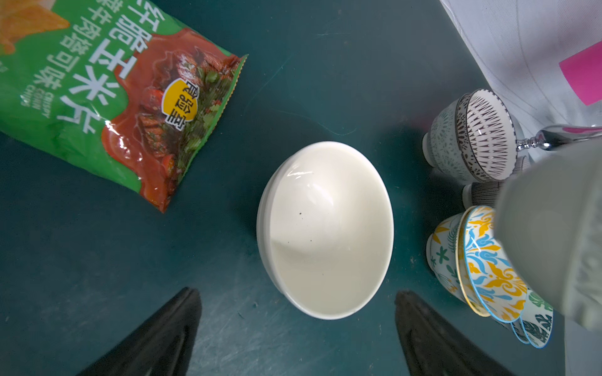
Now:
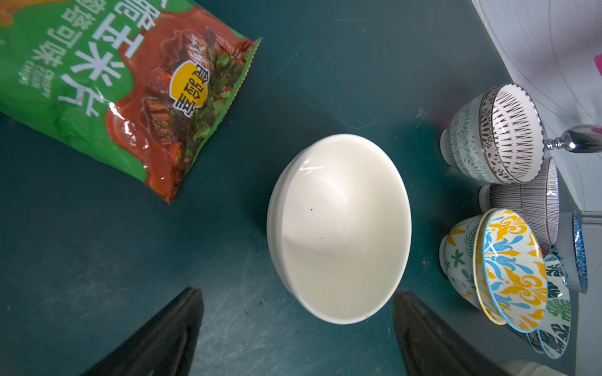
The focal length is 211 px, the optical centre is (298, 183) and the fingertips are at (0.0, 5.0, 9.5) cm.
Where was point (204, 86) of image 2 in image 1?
[194, 101]
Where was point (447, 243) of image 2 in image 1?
[432, 241]
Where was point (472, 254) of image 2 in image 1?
[454, 250]
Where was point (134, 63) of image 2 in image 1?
[128, 83]
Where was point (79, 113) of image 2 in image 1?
[76, 131]
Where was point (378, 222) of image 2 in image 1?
[363, 223]
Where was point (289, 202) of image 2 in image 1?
[278, 207]
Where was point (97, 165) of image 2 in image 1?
[93, 178]
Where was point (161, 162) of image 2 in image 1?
[155, 173]
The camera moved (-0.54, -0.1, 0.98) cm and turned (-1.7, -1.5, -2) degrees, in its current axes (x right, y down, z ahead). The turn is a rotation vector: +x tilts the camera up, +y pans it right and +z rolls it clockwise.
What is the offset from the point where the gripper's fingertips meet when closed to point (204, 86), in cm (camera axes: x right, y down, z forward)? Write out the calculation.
Same point in image 1: (194, 101)
Lens distortion: small
Corrected for the turn = (194, 101) rotated by (1.7, 1.5, 2) degrees = (203, 91)
Parallax in y = 91 - 86 = 5 px, too small to triangulate
Depth by eye ≈ 14.0 cm
Right of the camera ≈ -6.2 cm
Down from the camera ≈ -6.0 cm
Offset = (right, down, depth) - fingertips = (-6.2, -6.0, 14.0) - (0.0, 5.0, 9.5) = (-6.2, -11.0, 4.5) cm
Between the fingers? no
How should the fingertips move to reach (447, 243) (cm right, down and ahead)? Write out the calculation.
Same point in image 1: (432, 241)
Lens distortion: small
Corrected for the turn = (432, 241) rotated by (1.7, 1.5, 2) degrees = (437, 240)
Parallax in x = 437 - 447 = -10 px
Pixels from centre = 437 - 298 = 139 px
Depth = (focal length * move right - pixels from centre * move ahead) / parallax = (211 * (-0.54) - 139 * 0.98) / (-10) = (-113.94 - 136.22) / (-10) = -250.16 / (-10) = 25.0 cm
Right of the camera ≈ 17.7 cm
Down from the camera ≈ 6.6 cm
Offset = (right, down, depth) - fingertips = (17.7, 6.6, 25.0) - (0.0, 5.0, 9.5) = (17.7, 1.6, 15.5) cm
Between the fingers? no
